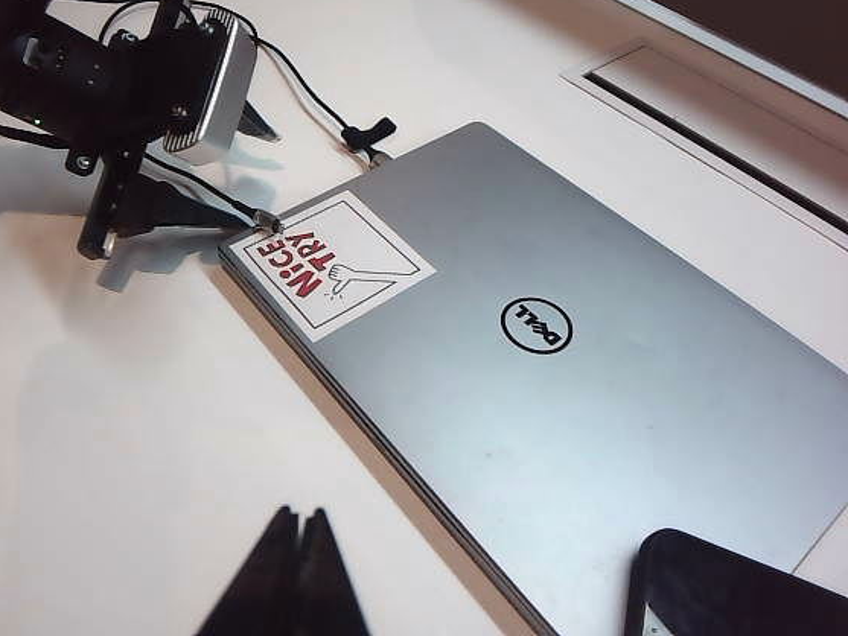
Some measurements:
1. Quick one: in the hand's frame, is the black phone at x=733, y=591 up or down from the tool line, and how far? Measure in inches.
down: 7.2 in
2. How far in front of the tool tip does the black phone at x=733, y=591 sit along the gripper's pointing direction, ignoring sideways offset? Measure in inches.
4.6 in
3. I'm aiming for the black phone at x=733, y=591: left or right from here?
right
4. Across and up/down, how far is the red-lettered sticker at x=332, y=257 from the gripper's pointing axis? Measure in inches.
left: 0.8 in, down: 5.2 in
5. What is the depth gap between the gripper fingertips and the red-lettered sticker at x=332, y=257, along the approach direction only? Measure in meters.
0.299 m
